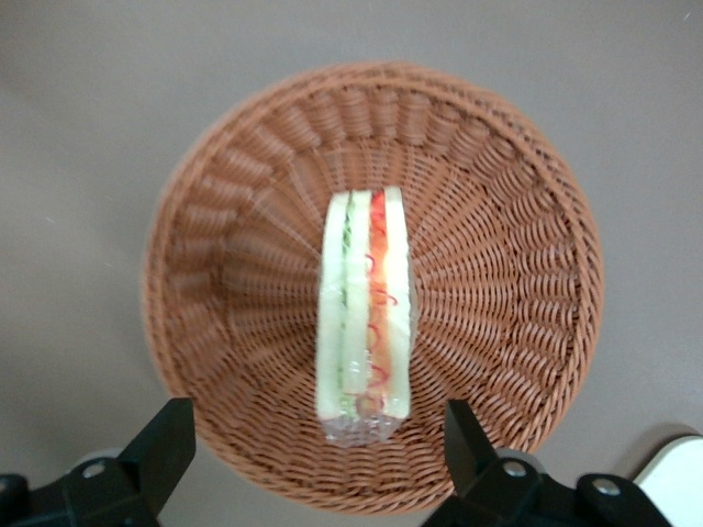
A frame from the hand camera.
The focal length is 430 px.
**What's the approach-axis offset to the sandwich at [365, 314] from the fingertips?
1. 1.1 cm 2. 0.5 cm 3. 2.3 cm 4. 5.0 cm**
4.

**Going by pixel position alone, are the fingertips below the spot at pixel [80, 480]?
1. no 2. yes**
1.

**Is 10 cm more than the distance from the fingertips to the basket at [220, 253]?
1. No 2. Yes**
1.

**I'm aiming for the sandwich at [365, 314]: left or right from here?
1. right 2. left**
1.

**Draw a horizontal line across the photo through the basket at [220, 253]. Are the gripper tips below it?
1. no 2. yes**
2.

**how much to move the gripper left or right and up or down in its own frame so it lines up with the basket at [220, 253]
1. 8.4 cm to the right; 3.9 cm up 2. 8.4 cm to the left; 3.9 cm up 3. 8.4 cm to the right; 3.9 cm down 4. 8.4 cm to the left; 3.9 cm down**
2.

